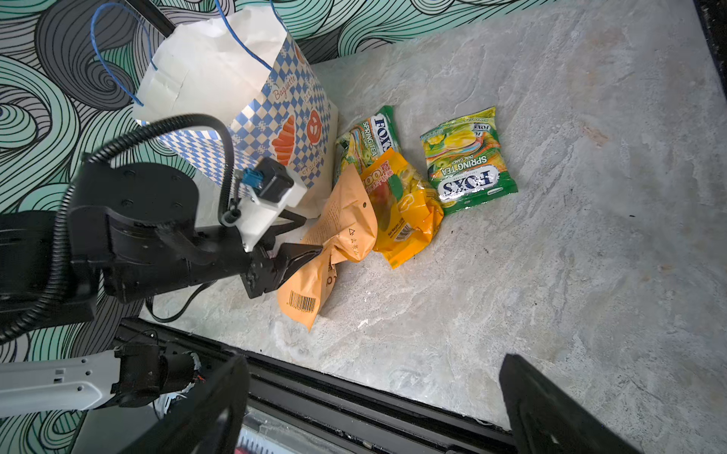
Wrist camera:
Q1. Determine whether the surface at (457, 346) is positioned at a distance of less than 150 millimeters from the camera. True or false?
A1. false

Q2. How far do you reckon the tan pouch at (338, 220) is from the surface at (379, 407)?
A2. 274 millimeters

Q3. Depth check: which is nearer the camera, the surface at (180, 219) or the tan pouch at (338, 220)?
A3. the surface at (180, 219)

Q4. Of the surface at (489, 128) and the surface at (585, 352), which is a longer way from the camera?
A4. the surface at (489, 128)

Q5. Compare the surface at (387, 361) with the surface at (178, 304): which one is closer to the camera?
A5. the surface at (387, 361)

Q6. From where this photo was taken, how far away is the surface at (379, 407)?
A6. 386 millimeters

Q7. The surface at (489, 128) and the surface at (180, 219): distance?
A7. 433 millimeters

